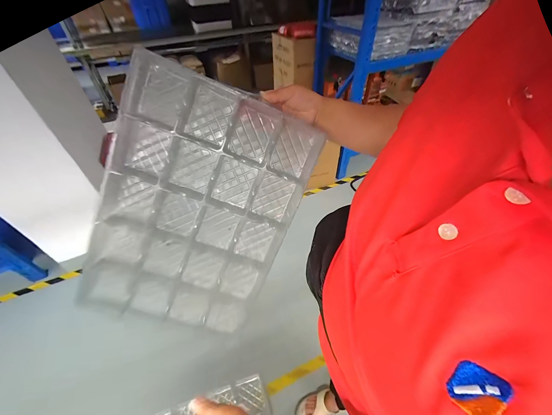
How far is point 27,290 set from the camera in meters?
1.399

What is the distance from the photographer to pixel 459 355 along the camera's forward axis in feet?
0.441

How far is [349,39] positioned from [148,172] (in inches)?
63.41

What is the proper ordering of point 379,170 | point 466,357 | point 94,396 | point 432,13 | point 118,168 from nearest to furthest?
point 466,357 → point 379,170 → point 118,168 → point 94,396 → point 432,13

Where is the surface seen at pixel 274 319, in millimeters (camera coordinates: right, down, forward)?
(-11, 610, 1289)

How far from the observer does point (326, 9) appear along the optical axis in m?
1.588

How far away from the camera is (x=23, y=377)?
99.4 cm

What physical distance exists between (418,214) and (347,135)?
25.3cm

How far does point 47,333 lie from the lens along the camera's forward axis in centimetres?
113.0

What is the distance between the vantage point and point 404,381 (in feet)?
0.513

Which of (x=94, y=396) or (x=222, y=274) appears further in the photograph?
(x=94, y=396)

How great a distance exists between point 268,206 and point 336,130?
0.179 m

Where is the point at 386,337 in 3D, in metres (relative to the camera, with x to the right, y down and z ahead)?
(0.083, 0.098, 0.178)

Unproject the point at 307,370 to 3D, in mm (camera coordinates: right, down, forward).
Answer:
(145, 747, 1085)

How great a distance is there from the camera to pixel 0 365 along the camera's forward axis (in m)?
0.983

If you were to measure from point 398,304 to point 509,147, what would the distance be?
0.411 ft

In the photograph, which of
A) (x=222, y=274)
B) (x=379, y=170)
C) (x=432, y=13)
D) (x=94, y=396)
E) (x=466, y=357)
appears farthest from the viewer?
(x=432, y=13)

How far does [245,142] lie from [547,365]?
395 mm

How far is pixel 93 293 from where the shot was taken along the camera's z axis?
43.6 cm

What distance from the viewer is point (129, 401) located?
111.3 cm

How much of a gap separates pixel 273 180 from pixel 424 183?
0.266m

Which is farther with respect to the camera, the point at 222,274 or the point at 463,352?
the point at 222,274

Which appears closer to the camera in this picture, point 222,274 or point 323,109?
point 323,109
